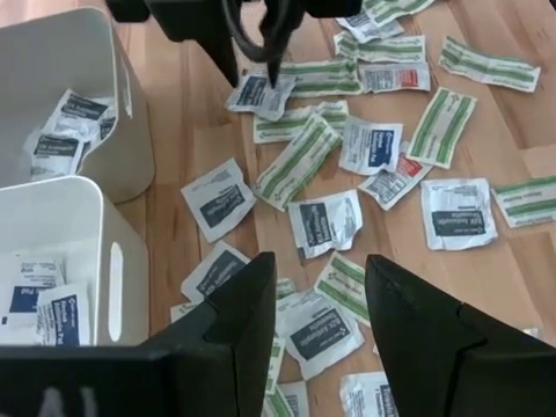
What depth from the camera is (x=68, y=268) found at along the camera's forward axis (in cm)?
29.1

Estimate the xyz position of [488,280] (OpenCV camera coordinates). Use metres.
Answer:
(0.148, 0.051, 0.256)

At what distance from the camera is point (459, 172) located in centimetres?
29.2

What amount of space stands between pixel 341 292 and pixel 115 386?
9.37 inches

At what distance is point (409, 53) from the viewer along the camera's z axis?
34.4 centimetres

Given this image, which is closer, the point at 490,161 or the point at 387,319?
the point at 387,319

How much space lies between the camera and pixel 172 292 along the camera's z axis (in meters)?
0.28

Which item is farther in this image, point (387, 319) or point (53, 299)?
point (53, 299)

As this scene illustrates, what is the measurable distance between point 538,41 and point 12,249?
19.20 inches

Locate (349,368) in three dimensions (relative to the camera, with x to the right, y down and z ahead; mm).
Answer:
(47, 106, 244)

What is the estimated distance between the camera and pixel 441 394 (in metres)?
0.06

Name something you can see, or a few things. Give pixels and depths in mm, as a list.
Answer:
- scatter [323, 226]: 284 mm

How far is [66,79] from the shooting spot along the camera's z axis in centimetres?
33.5

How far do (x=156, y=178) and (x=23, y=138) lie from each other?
0.13m

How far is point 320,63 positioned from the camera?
1.142ft

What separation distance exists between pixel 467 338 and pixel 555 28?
0.41 metres

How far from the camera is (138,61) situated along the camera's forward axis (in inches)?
14.95

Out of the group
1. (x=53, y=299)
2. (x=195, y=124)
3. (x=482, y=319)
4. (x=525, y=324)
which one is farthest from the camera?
(x=195, y=124)
